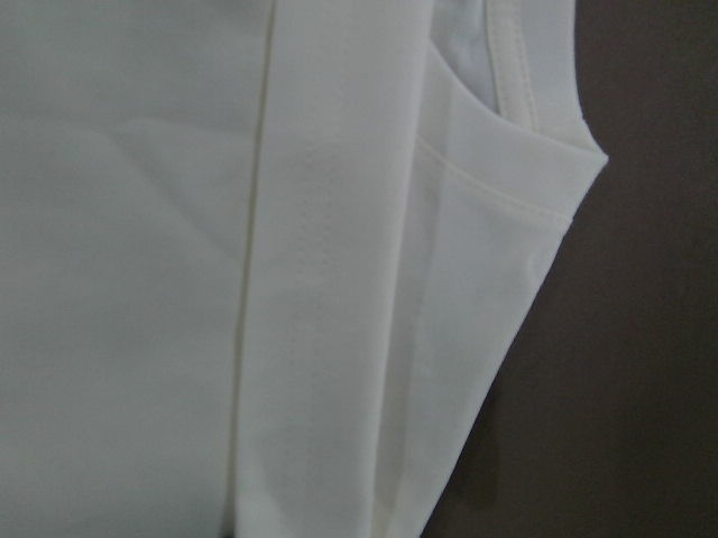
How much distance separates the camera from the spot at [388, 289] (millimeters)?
148 millimeters
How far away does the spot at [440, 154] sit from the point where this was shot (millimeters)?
149 millimeters
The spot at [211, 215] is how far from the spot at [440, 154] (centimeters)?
6.6 centimeters
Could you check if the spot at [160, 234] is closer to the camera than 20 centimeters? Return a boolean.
True
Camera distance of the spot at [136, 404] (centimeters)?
13.3 centimeters
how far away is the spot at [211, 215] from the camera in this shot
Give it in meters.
0.135 meters
